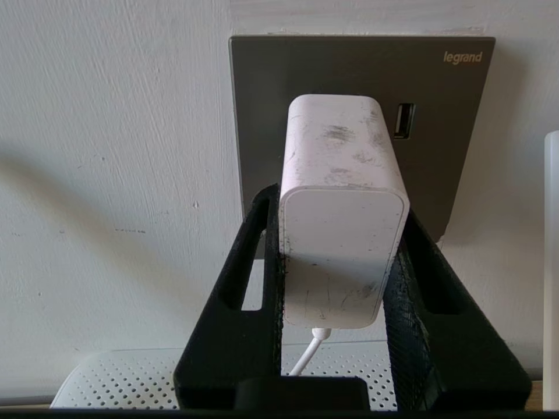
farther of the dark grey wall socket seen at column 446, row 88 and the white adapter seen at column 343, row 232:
the dark grey wall socket
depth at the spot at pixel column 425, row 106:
0.134 m
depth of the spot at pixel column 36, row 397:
0.227 m
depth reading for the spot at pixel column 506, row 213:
0.161 m
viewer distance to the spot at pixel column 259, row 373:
0.068 m
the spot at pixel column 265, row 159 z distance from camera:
0.144 m
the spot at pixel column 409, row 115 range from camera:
0.135 m
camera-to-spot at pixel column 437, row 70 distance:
0.128 m
